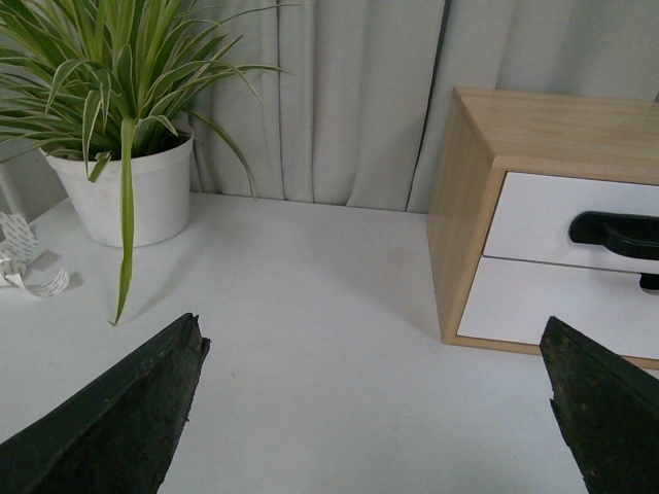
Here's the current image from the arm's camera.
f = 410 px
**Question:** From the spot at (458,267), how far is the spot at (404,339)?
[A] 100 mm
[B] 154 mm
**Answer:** A

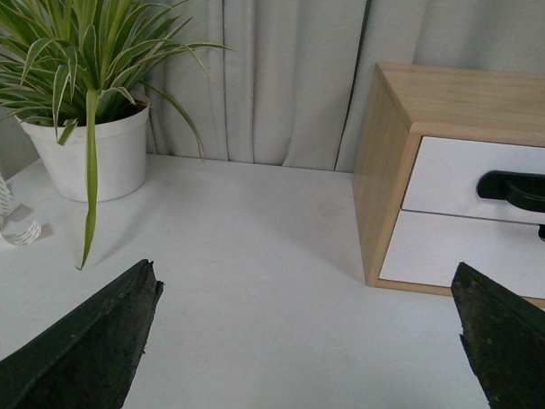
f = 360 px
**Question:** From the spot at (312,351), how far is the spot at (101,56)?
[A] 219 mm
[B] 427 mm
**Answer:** B

